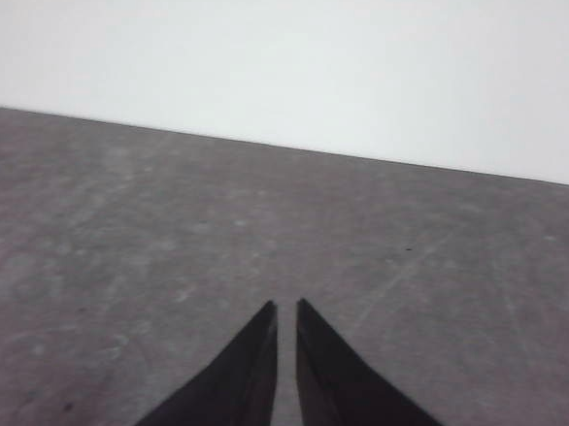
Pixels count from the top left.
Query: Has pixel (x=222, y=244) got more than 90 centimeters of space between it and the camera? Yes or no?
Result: No
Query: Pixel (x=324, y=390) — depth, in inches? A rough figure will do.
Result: 3 inches
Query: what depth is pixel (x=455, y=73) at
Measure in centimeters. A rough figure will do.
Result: 65 centimeters
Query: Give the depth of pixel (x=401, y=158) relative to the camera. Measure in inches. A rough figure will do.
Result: 28 inches
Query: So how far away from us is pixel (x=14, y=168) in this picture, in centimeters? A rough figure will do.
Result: 53 centimeters
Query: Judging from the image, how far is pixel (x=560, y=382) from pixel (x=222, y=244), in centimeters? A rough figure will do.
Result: 31 centimeters
